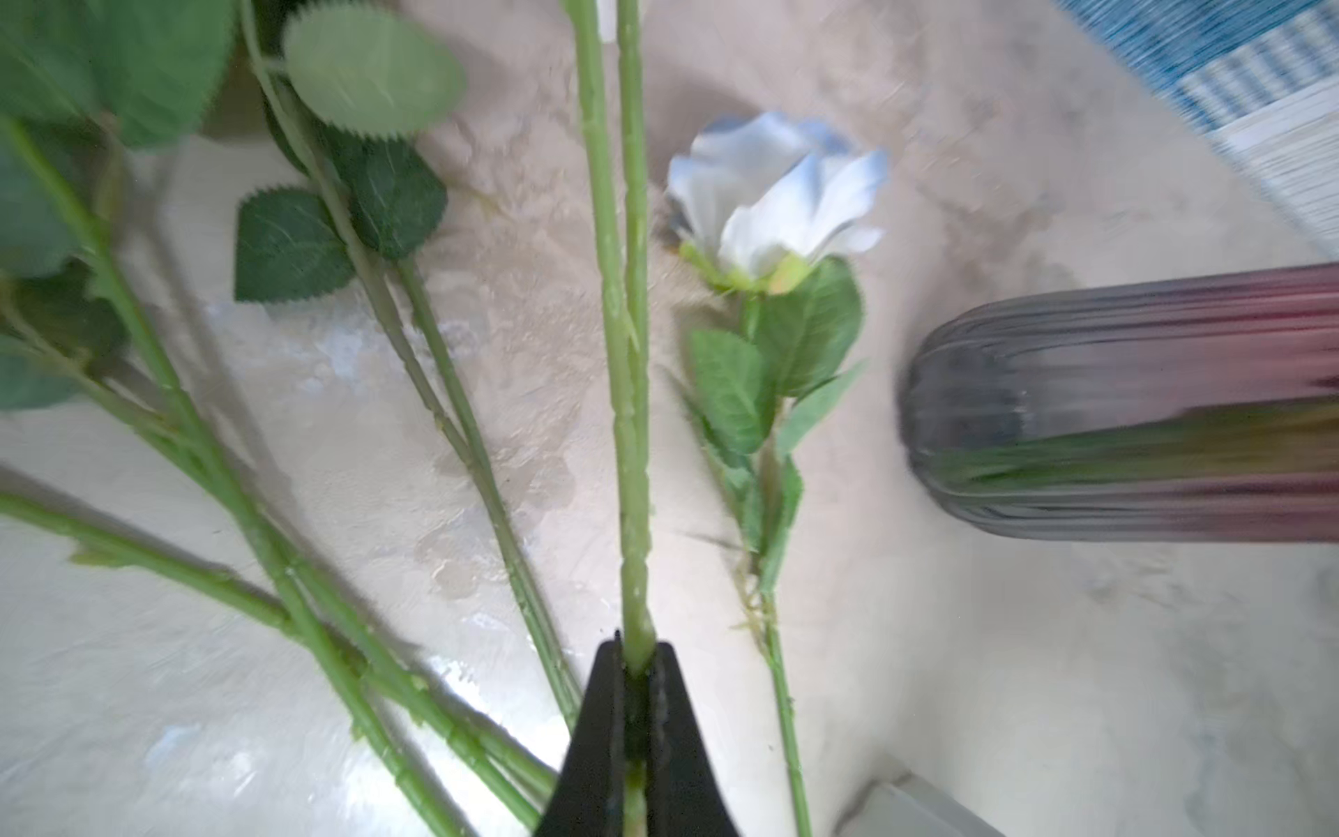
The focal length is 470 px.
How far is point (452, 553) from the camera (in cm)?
15.9
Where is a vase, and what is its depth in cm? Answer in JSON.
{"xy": [1132, 411], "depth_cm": 15.7}
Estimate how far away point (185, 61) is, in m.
0.113
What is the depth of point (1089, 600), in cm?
27.4
